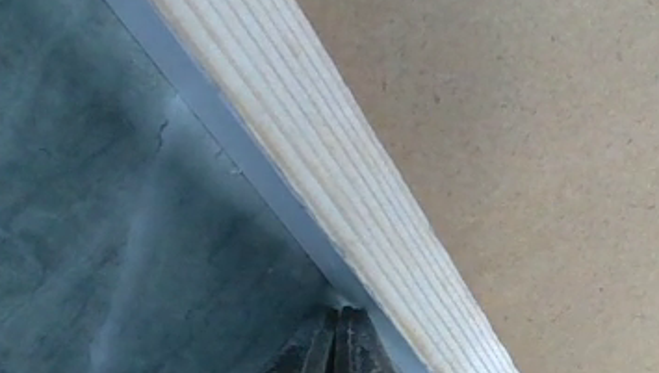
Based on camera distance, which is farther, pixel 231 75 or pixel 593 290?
pixel 593 290

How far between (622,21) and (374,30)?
1.98 inches

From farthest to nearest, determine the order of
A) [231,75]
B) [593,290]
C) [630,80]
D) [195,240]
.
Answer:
[593,290]
[630,80]
[195,240]
[231,75]

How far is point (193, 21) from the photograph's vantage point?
0.323 feet

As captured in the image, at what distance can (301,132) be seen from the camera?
4.44 inches

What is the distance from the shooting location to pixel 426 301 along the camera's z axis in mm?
139

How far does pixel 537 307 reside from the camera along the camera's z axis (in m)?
0.173

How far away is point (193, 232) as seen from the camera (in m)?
0.129

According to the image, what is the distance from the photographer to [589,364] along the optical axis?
18.8 centimetres

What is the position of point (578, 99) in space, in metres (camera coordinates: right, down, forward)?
(0.048, -0.017, 0.151)

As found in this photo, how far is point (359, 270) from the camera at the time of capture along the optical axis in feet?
0.421

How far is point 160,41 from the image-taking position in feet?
0.347

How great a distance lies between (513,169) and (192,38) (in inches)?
3.01

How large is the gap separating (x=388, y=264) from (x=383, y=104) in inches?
1.06

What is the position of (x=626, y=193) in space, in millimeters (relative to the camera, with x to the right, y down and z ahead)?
(63, 2, 167)

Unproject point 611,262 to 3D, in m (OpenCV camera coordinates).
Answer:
(0.063, 0.017, 0.175)

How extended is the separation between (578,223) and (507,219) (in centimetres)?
1.8

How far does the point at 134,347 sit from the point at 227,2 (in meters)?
0.060

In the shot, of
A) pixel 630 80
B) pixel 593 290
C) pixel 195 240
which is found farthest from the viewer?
pixel 593 290

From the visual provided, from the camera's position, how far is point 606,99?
0.154 metres

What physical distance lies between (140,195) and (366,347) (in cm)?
4.1

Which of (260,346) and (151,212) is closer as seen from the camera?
(151,212)

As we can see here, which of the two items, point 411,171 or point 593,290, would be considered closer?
point 411,171
